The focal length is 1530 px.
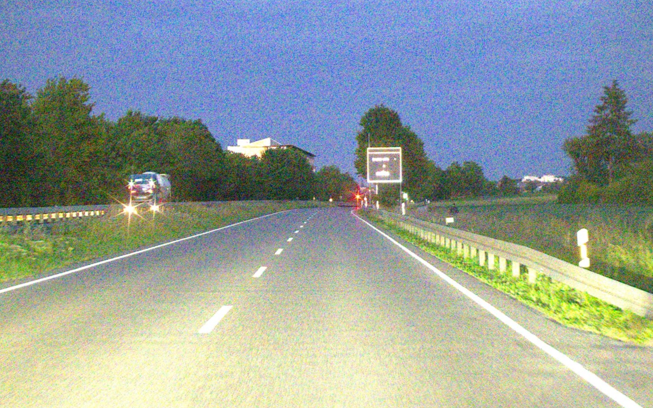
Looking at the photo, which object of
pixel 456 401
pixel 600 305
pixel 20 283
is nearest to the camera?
pixel 456 401

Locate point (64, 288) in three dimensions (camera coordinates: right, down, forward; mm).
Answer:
(-4127, 1318, 24217)

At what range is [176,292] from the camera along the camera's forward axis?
23276 mm

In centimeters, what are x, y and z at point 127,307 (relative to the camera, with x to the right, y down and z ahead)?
(-259, 134, 2000)

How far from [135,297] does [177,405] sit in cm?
1110

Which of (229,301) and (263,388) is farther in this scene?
(229,301)

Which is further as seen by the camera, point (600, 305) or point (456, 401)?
point (600, 305)

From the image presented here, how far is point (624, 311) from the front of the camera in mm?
19131

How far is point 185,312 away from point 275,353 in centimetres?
498

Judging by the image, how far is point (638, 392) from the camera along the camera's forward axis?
11.9 metres

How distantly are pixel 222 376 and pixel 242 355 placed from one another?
1.74 metres

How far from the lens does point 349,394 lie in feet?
37.9

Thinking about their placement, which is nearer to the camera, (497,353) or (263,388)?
(263,388)

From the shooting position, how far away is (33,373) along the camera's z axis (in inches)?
501

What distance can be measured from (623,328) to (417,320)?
245 cm

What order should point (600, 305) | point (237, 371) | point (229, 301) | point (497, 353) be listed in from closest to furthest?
point (237, 371) < point (497, 353) < point (600, 305) < point (229, 301)

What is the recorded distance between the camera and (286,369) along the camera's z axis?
13263mm

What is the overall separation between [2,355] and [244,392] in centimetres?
338

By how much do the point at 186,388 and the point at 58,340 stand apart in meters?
3.91

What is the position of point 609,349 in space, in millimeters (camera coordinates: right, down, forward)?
(2834, 1442, 15299)

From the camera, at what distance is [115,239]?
42.0 m

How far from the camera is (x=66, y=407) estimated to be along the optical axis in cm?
1074

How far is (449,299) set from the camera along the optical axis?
73.1 feet
